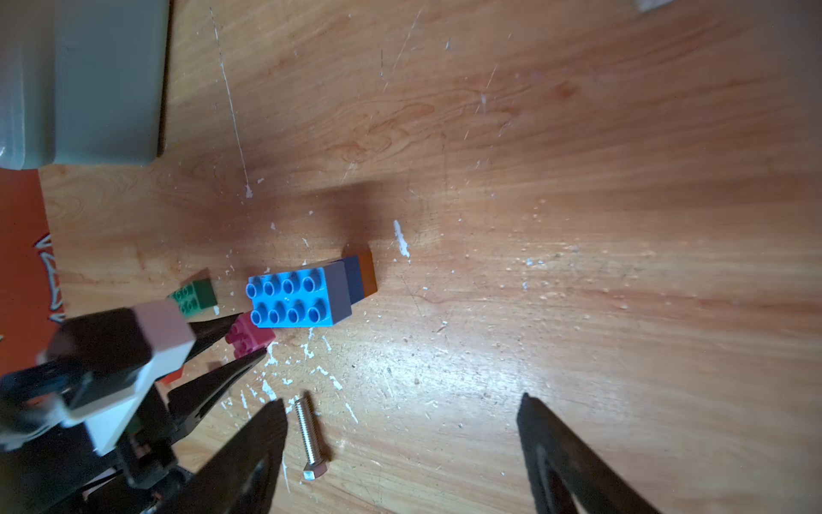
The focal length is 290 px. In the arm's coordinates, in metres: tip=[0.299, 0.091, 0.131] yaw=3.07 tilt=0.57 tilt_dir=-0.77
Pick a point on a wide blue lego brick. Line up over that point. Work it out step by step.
Wide blue lego brick: at (304, 297)
Going straight down, the gripper lands at: (480, 310)
Gap right in the picture ≈ -0.085 m
Gap up in the picture ≈ 0.018 m
Picture right, in the arm's axes = (cos(yaw), sin(yaw)) = (cos(3.07), sin(3.07)) = (-0.997, 0.072)
Picture up, in the arm's axes = (-sin(yaw), cos(yaw)) = (-0.072, -0.997)
Move = gap right × picture right + gap up × picture up = -0.085 × (-0.997, 0.072) + 0.018 × (-0.072, -0.997) = (0.083, -0.024) m
Target = tip + move = (0.299, 0.091) + (0.083, -0.024) = (0.382, 0.067) m
Distance to move = √(0.083² + (-0.024)²) = 0.086 m
Already lined up (within 0.02 m)? 0.086 ≥ 0.02, so no
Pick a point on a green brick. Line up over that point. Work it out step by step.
Green brick: at (195, 297)
Going straight down, the gripper lands at: (480, 310)
Gap right in the picture ≈ -0.305 m
Gap up in the picture ≈ -0.022 m (as if seen from straight overhead; perspective puts the point's pixel above the landing spot)
Picture right, in the arm's axes = (cos(yaw), sin(yaw)) = (cos(3.07), sin(3.07)) = (-0.997, 0.072)
Picture up, in the arm's axes = (-sin(yaw), cos(yaw)) = (-0.072, -0.997)
Move = gap right × picture right + gap up × picture up = -0.305 × (-0.997, 0.072) + (-0.022) × (-0.072, -0.997) = (0.306, 0.000) m
Target = tip + move = (0.299, 0.091) + (0.306, 0.000) = (0.605, 0.091) m
Distance to move = √(0.306² + 0.000²) = 0.306 m
Already lined up (within 0.02 m)? 0.306 ≥ 0.02, so no
